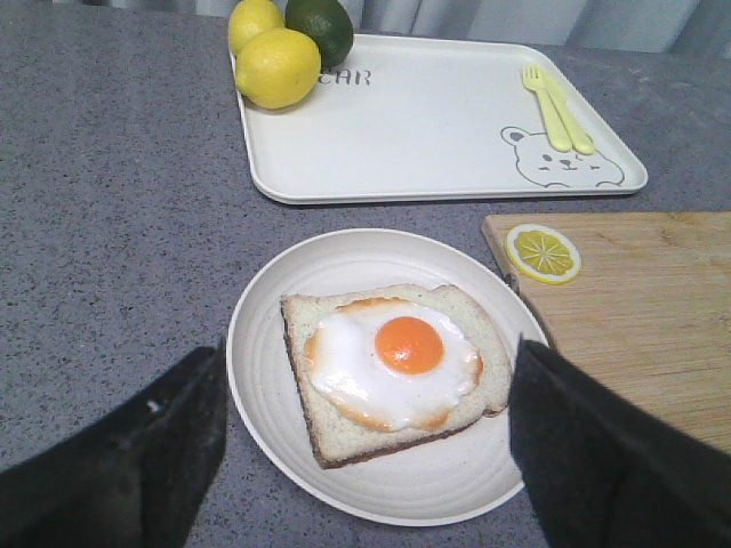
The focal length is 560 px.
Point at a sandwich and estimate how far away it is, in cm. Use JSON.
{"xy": [394, 365], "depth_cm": 32.6}
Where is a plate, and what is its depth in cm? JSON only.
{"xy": [263, 377], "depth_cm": 32.7}
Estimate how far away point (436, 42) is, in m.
0.652
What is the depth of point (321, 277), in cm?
38.4
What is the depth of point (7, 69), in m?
0.485
